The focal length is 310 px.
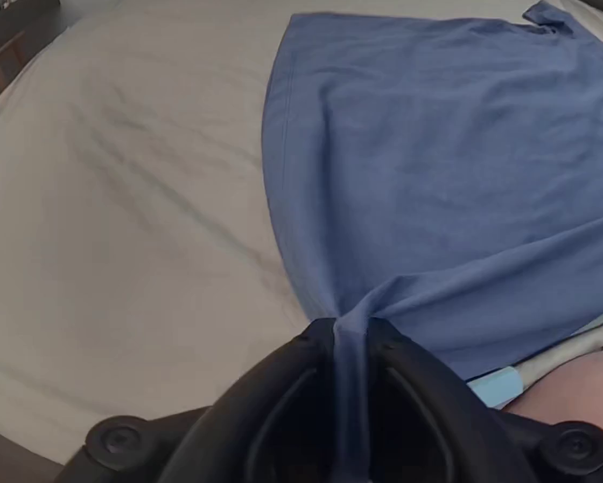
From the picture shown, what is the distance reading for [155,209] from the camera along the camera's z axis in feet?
0.66

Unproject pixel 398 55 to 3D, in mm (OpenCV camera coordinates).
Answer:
(100, -197, 272)

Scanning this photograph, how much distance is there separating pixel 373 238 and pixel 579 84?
1.110 ft

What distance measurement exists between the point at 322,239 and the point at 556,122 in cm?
24.6

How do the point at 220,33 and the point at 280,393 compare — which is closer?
the point at 280,393

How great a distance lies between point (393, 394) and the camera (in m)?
0.08

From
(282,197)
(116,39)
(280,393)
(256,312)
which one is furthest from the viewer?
(116,39)

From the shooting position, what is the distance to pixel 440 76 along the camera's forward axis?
24.4 cm

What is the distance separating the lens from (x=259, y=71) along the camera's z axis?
0.937ft

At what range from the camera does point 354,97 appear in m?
0.24

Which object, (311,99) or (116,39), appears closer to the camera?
(311,99)

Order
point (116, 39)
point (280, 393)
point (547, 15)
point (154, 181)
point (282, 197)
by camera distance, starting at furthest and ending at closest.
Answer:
point (116, 39)
point (547, 15)
point (154, 181)
point (282, 197)
point (280, 393)

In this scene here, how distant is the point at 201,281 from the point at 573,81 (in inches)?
17.02

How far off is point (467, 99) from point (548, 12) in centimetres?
44.1

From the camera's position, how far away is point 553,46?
0.27 meters

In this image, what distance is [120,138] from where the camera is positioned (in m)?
0.25

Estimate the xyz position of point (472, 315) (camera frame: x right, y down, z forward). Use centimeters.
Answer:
(8.8, 4.2, 14.3)

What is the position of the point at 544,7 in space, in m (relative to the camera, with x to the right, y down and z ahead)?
(0.458, -0.439, 0.333)

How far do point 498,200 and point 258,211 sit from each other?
0.515 ft

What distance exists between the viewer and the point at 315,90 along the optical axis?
24.9cm

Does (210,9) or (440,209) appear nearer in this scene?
(440,209)

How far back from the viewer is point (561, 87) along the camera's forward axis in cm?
22.1
